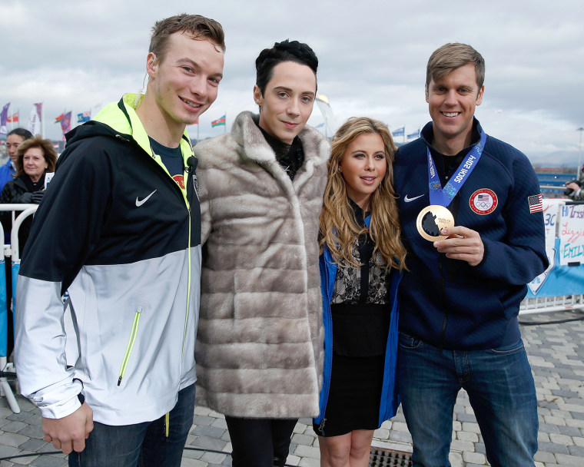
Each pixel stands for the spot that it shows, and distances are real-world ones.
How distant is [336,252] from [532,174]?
1.06 metres

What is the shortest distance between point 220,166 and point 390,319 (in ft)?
4.04

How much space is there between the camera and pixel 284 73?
7.41 ft

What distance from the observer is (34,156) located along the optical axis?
555cm

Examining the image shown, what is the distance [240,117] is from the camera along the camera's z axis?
2305 millimetres

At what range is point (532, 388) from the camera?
2.36 metres

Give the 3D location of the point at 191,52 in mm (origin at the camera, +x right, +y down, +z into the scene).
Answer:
(-403, -728, 1912)

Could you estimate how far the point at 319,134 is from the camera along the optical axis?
2.54 metres

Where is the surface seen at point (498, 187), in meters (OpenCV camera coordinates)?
(1.00, -0.23, 2.31)

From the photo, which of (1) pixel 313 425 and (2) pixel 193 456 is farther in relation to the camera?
(2) pixel 193 456

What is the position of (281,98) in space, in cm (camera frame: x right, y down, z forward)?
(-5, -65, 229)

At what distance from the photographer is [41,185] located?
566 cm

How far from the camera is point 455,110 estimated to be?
238cm

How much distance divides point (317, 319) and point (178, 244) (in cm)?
82

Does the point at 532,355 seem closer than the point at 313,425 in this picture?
No

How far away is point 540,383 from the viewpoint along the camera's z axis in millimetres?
4961

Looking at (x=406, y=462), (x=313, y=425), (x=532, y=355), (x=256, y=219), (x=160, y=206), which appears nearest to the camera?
(x=160, y=206)

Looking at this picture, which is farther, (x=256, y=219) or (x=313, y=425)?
(x=313, y=425)

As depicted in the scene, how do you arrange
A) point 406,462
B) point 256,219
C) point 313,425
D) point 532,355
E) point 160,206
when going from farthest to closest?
point 532,355
point 406,462
point 313,425
point 256,219
point 160,206

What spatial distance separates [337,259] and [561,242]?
227 inches

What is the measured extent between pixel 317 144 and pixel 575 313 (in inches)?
274

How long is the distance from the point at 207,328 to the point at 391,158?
1.40 metres

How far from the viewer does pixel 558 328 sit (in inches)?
272
